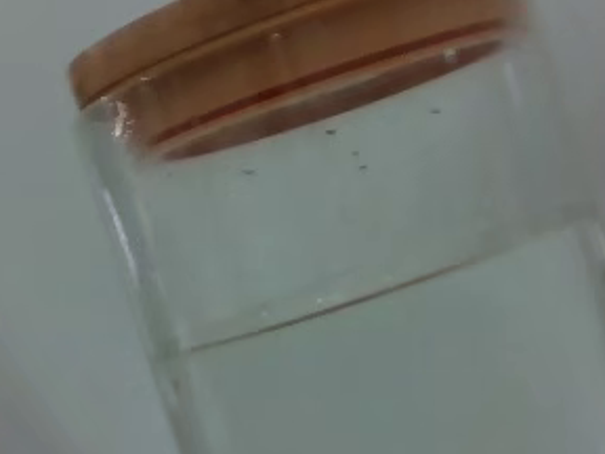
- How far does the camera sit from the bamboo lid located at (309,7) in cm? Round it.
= 32
